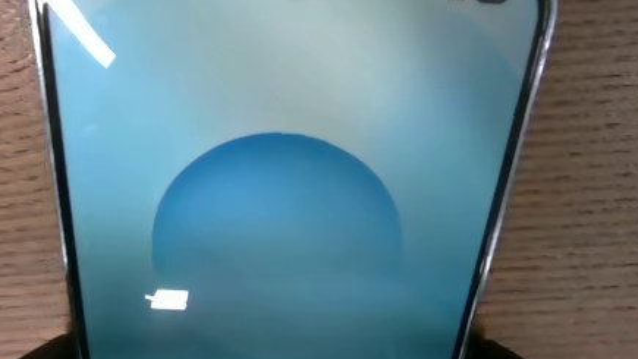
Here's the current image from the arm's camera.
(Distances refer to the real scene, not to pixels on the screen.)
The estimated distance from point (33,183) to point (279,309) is 0.049 metres.
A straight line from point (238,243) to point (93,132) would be 0.029 metres long.
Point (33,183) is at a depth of 0.080 metres.
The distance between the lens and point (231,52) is 0.068 metres.
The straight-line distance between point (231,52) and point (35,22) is 0.029 metres.
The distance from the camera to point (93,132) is 0.070 metres.
